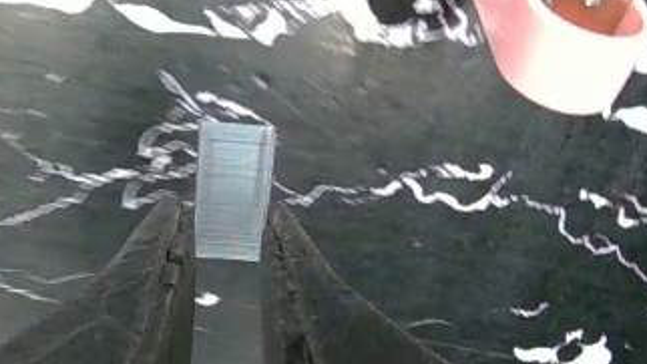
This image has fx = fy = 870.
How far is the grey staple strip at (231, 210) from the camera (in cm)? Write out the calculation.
Physical span ≈ 2.5 cm
Edges: (228, 258), (238, 123)
Apparent span = √((238 - 228)² + (258 - 123)²) = 135 px
Distance from the camera = focal length · physical span / apparent span = 870 · 2.5 / 135 = 16.1 cm
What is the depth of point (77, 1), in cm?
19.6
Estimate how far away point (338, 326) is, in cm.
9.0
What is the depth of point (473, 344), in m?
0.222
